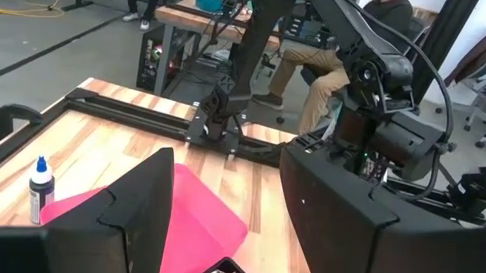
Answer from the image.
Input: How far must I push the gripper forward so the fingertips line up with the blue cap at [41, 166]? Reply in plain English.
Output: The remaining forward travel before the fingers are even with the blue cap at [41, 166] is 31.3 centimeters.
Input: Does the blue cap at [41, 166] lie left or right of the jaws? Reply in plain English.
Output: Horizontally, the blue cap at [41, 166] is offset from the gripper to the left.
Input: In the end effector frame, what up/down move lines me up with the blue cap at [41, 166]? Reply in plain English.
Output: The up/down move of the end effector in its own frame that lines it up with the blue cap at [41, 166] is 19.1 centimeters down.
